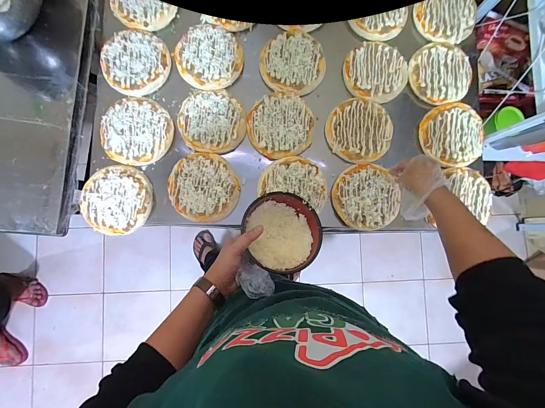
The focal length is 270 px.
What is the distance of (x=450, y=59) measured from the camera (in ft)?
2.14

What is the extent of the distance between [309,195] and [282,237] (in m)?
0.12

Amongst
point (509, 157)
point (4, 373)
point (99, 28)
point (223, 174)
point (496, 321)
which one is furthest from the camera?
point (4, 373)

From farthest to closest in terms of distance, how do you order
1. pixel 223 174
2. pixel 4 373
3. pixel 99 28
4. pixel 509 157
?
1. pixel 4 373
2. pixel 509 157
3. pixel 99 28
4. pixel 223 174

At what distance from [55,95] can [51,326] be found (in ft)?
3.90

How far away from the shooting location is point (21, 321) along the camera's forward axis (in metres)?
1.28

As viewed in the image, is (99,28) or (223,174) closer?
(223,174)

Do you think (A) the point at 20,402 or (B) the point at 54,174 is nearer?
(B) the point at 54,174

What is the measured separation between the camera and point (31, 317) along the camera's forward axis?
129.3 cm

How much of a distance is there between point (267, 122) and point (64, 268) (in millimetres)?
1322

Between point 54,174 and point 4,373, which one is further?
point 4,373

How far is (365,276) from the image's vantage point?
4.450ft

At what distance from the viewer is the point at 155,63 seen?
24.24 inches

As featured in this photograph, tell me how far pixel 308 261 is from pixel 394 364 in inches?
10.50

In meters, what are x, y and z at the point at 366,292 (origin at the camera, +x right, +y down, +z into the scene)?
(0.466, 0.440, 1.360)

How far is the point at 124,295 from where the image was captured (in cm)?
131.4

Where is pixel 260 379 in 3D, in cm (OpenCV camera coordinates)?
(-0.8, 11.5, 18.0)

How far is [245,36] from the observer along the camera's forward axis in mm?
657

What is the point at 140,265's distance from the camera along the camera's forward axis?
1.32 metres

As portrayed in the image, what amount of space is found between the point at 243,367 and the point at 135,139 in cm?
55.0

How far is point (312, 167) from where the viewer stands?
0.60m

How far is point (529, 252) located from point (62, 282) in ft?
7.72

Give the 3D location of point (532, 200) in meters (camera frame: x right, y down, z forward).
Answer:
(1.437, -0.017, 1.520)
